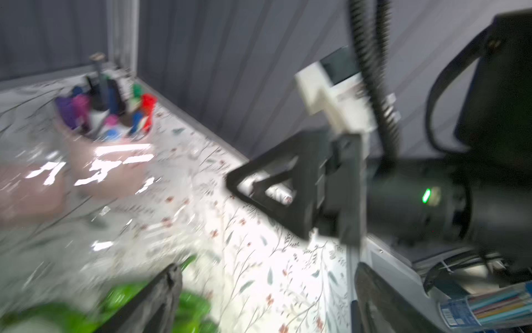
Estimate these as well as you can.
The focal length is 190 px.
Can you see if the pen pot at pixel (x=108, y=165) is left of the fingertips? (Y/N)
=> Y
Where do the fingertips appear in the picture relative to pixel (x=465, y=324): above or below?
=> above
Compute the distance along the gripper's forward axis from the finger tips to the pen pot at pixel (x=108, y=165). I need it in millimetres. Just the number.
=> 152
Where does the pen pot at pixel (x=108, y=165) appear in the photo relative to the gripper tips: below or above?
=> above
